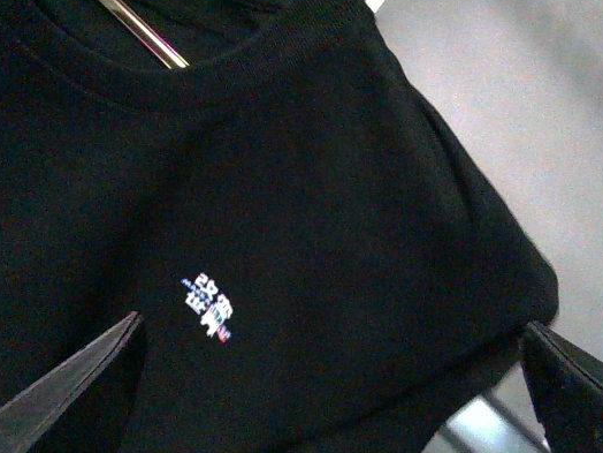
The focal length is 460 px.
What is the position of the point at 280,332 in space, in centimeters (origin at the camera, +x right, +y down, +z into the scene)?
(-1.1, 5.5, 23.8)

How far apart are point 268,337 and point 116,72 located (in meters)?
0.145

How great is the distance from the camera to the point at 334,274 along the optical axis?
21.9cm

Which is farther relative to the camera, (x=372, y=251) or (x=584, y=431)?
(x=372, y=251)

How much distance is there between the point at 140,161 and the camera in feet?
0.674

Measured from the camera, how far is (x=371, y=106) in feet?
0.607

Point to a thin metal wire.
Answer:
(128, 16)

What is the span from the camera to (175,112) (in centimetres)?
20.0

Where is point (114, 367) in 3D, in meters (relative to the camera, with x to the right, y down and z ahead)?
(-0.034, 0.025, 0.080)

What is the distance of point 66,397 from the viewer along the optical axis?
6.8 cm

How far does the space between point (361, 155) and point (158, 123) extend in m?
0.090

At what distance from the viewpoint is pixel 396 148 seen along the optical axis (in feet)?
0.611

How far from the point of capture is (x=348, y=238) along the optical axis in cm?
21.0

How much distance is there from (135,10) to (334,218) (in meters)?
0.127

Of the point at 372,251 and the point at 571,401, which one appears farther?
the point at 372,251

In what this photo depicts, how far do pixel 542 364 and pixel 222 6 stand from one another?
17.7 centimetres

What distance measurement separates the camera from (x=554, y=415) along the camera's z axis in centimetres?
8.9

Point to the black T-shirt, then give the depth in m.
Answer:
(299, 195), 0.213 m

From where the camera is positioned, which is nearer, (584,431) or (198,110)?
(584,431)
